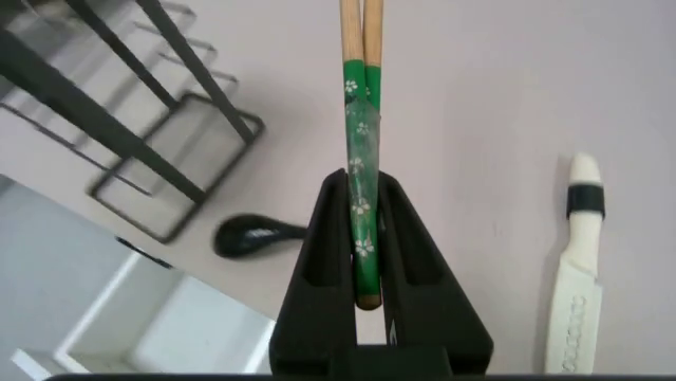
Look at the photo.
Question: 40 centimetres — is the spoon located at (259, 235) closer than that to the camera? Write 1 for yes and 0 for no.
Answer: 1

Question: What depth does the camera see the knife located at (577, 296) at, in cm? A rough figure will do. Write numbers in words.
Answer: twenty-three centimetres

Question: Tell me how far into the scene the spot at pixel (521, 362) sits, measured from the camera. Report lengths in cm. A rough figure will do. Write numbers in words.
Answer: twenty-two centimetres

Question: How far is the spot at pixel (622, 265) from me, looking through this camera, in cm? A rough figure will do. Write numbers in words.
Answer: twenty-four centimetres

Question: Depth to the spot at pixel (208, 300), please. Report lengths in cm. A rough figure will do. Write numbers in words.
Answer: seventy centimetres

